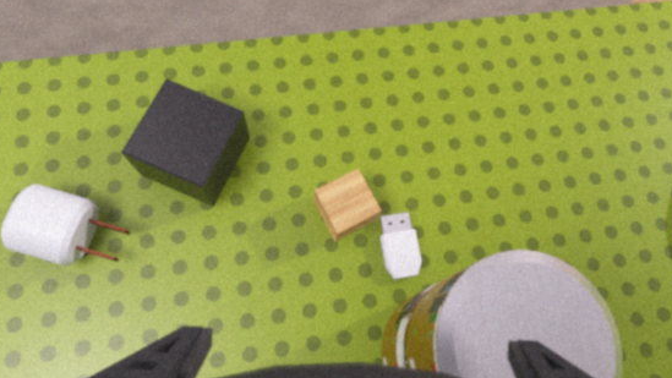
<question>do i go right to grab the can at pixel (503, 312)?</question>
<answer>Yes.</answer>
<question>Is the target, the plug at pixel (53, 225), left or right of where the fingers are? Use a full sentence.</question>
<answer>To line up with the plug at pixel (53, 225), the gripper must shift left.</answer>
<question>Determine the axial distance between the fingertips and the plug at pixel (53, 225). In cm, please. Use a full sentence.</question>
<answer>Looking down the gripper's axis, the fingertips are behind the plug at pixel (53, 225) by 13.3 centimeters.</answer>
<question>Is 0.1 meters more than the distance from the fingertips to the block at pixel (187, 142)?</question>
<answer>No.</answer>
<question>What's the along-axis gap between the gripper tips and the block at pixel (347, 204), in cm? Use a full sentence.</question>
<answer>Along the gripper's pointing direction, the block at pixel (347, 204) lies ahead of the fingertips by 15.5 centimeters.</answer>
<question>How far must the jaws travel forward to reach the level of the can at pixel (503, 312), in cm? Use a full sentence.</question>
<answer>The along-axis distance from the fingertips to the can at pixel (503, 312) works out to 3.6 centimeters.</answer>
